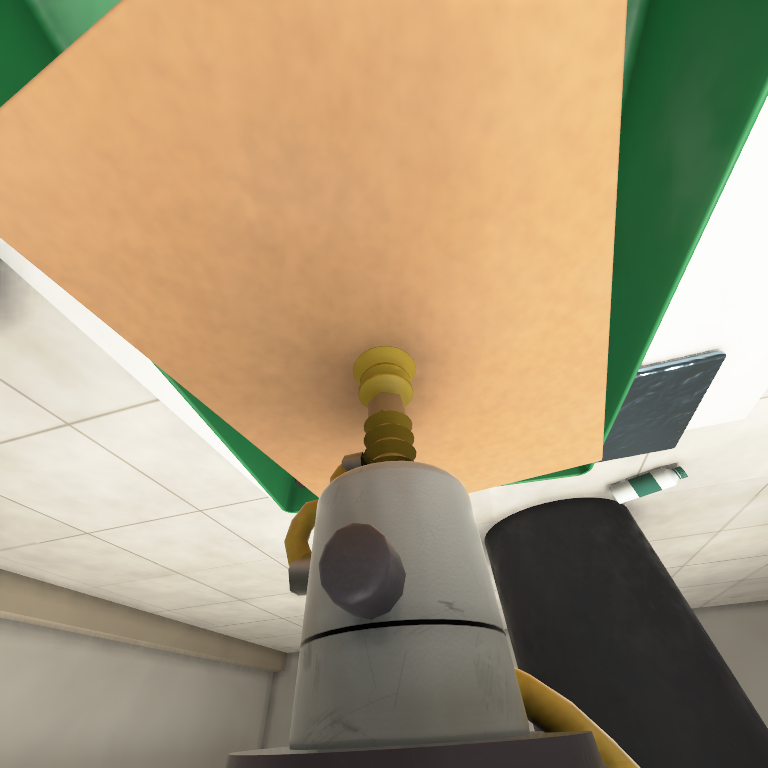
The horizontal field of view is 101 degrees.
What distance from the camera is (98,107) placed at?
0.070 metres

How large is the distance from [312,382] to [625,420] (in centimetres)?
54.9

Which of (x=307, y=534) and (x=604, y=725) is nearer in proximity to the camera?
(x=307, y=534)

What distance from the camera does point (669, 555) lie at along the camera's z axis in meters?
0.989

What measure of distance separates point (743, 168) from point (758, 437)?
55.2cm

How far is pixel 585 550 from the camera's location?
0.628 meters

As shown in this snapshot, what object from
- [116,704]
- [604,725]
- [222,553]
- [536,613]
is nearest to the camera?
[604,725]

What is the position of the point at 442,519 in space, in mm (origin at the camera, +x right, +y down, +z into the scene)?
(12, 27, 63)

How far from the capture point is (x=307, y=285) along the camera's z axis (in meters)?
0.100

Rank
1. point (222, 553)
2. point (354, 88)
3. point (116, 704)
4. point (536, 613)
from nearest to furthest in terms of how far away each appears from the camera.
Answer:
1. point (354, 88)
2. point (536, 613)
3. point (222, 553)
4. point (116, 704)

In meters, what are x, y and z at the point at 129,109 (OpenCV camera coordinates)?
(-0.057, -0.061, 0.070)

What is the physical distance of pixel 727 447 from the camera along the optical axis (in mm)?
594

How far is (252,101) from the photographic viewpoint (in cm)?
7.0

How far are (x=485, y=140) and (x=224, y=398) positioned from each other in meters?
0.125

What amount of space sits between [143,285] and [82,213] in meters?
0.021

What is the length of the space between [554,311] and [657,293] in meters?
0.201

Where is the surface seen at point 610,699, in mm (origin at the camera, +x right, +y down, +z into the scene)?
(354, 493, 492)

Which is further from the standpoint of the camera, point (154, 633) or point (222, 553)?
point (154, 633)

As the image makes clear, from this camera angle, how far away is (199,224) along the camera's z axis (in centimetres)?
8.7

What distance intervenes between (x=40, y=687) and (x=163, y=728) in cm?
53.7

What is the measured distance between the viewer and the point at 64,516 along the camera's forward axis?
2.180 feet

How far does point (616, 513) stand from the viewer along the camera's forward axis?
68.9 cm
